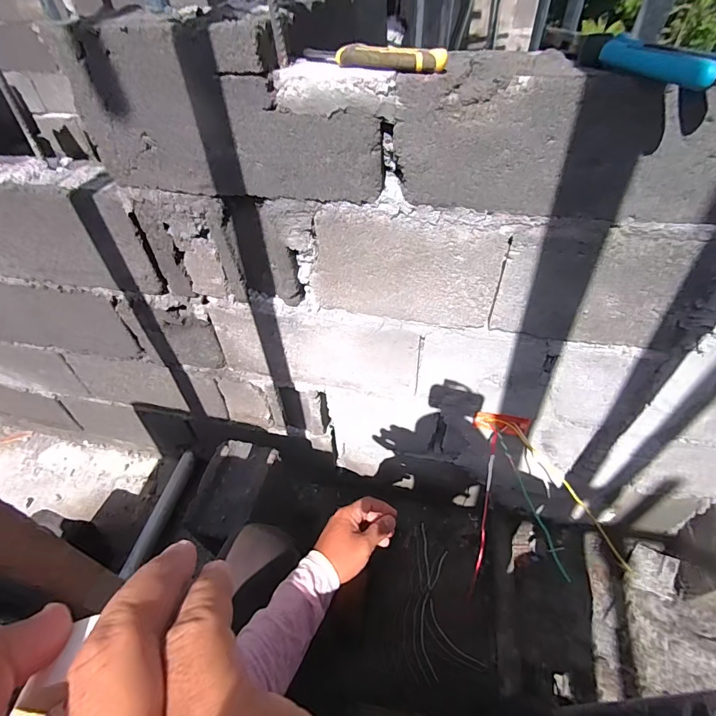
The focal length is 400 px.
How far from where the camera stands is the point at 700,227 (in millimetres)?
469

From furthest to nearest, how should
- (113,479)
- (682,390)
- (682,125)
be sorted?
(113,479)
(682,390)
(682,125)

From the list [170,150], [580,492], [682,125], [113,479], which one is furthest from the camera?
[113,479]

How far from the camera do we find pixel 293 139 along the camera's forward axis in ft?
1.602

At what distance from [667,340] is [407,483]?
669mm

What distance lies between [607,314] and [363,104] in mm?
437

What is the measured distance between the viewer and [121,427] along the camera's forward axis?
122.0 centimetres

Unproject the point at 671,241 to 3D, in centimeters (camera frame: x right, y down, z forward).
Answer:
(38.1, -14.1, 48.8)

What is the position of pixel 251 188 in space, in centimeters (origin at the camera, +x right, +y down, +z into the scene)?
(-14.7, -23.2, 55.1)

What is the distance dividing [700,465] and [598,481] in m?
0.183

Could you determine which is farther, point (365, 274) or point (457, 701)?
point (457, 701)

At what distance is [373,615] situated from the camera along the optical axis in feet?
3.044

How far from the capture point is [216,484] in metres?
0.782

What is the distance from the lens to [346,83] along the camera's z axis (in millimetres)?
436

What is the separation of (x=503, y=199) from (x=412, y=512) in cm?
87.7

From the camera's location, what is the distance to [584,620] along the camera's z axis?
3.016 ft

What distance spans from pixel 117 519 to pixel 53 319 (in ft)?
1.989

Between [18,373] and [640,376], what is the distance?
145.6 cm

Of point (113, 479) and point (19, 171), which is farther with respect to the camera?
point (113, 479)

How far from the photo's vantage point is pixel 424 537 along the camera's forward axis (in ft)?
3.490

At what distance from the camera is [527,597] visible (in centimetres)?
95.2

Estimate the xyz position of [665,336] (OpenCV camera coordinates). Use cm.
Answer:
(44.5, -3.2, 58.1)
